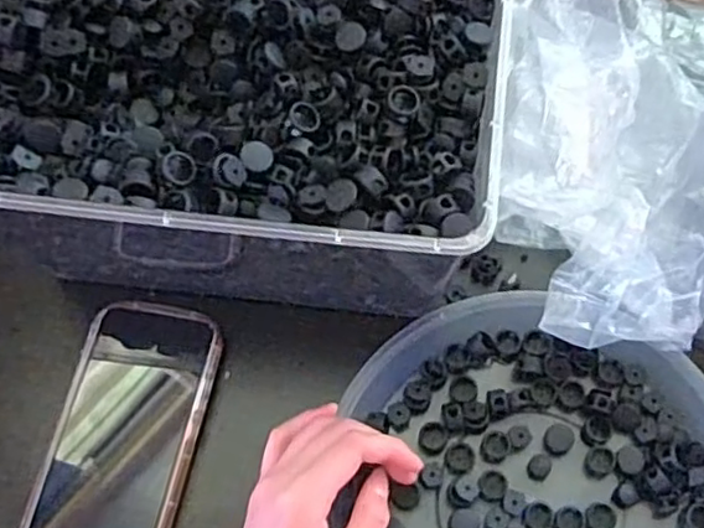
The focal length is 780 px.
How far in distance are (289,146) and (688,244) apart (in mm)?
222

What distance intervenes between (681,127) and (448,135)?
11.9cm

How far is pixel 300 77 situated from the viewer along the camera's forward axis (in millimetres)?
440

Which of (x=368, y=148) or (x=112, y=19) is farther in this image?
(x=112, y=19)

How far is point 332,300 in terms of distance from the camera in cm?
47.6

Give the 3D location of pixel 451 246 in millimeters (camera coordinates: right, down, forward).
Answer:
(47, -8, 355)

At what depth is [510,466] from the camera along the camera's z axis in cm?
45.2

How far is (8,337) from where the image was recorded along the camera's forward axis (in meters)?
0.501

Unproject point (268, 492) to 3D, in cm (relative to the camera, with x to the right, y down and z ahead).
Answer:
(-4.0, 11.4, 38.7)

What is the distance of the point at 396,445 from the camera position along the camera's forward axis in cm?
40.0

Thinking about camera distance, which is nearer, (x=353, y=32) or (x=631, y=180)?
(x=631, y=180)

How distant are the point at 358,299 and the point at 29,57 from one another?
0.730 ft

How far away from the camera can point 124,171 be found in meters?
0.403

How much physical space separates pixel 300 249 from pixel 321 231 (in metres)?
0.038

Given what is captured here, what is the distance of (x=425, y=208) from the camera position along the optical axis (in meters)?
0.383

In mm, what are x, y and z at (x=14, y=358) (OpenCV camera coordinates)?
(-202, 59, 500)

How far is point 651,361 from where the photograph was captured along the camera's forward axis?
45.3 centimetres

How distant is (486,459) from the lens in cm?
44.8

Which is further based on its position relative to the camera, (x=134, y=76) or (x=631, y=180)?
(x=134, y=76)

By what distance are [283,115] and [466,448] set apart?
0.703 ft

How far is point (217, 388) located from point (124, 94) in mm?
177
